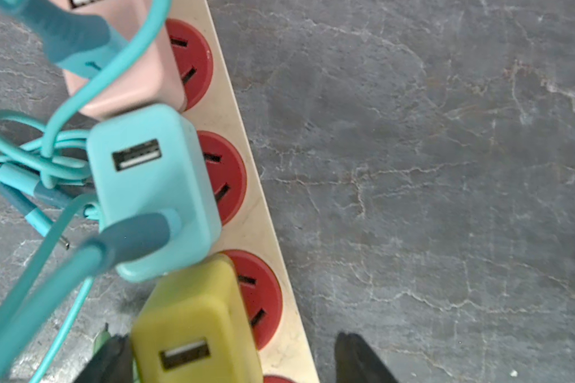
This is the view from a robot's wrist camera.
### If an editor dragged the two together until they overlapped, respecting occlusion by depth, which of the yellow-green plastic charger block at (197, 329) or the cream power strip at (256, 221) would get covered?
the cream power strip

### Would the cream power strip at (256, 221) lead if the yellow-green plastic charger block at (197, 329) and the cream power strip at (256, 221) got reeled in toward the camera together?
no

